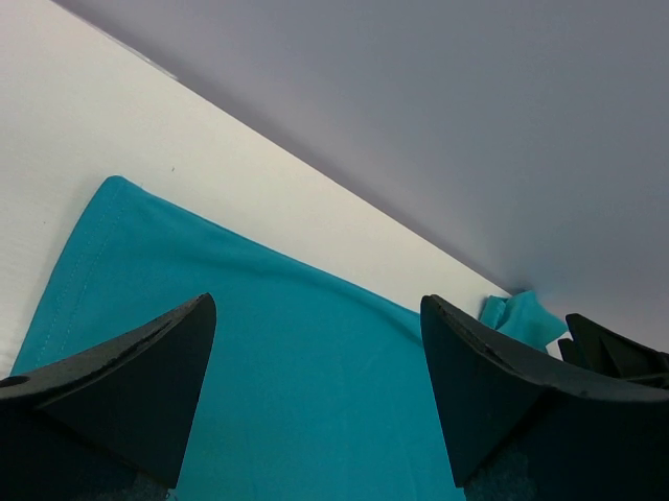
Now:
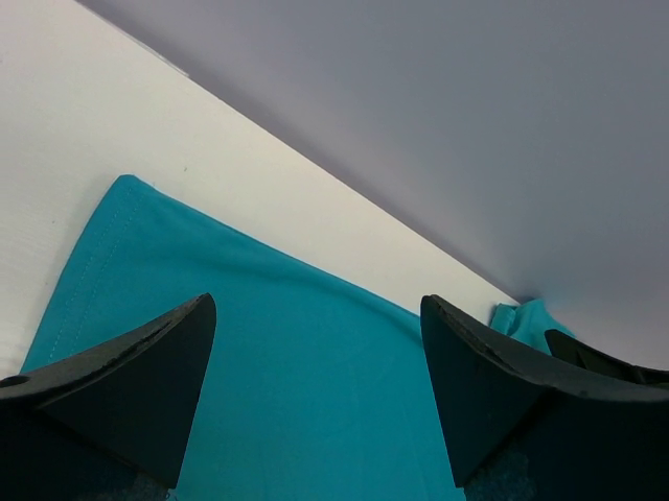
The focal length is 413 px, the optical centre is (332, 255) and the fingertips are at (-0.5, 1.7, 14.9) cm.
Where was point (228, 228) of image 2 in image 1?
[215, 225]
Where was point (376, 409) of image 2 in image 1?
[362, 399]
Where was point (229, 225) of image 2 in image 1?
[216, 223]
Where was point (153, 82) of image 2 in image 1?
[141, 86]
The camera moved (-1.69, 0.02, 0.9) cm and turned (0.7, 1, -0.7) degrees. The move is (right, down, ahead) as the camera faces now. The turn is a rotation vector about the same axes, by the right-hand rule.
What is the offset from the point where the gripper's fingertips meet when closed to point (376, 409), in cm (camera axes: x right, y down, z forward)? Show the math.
Same point in image 1: (362, 399)
Lens distortion: small
Corrected for the turn = (362, 399) rotated by (-0.7, -1, 0.7) degrees = (353, 405)
Disparity in x = 353 - 376 = -23 px
Pixels from centre = 353 - 332 = 21 px
Depth = (focal length * move right - pixels from centre * move ahead) / disparity = (413 * (-1.69) - 21 * 0.9) / (-23) = (-697.97 - 18.9) / (-23) = -716.87 / (-23) = 31.2 cm
Right of the camera ≈ 3.4 cm
Down from the camera ≈ 11.8 cm
Offset = (right, down, depth) - fingertips = (3.4, 11.8, 31.2) - (-0.5, 1.7, 14.9) = (3.9, 10.1, 16.3) cm
If I closed now, would that point be between the fingertips? no
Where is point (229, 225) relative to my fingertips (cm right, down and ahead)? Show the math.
Same point in image 1: (216, 223)
Lens distortion: small
Corrected for the turn = (216, 223) rotated by (-0.7, -1, 0.7) degrees = (209, 226)
Disparity in x = 209 - 229 = -20 px
Pixels from centre = 209 - 332 = -123 px
Depth = (focal length * move right - pixels from centre * move ahead) / disparity = (413 * (-1.69) - (-123) * 0.9) / (-20) = (-697.97 - (-110.7)) / (-20) = -587.27 / (-20) = 29.4 cm
Right of the camera = (x - centre x) * depth / focal length = (229 - 332) * 29.4 / 413 = -7.3 cm
Down from the camera = (y - centre y) * depth / focal length = (225 - 255) * 29.4 / 413 = -2.1 cm
Offset = (right, down, depth) - fingertips = (-7.3, -2.1, 29.4) - (-0.5, 1.7, 14.9) = (-6.8, -3.8, 14.5) cm
If I closed now, would that point be between the fingertips? no
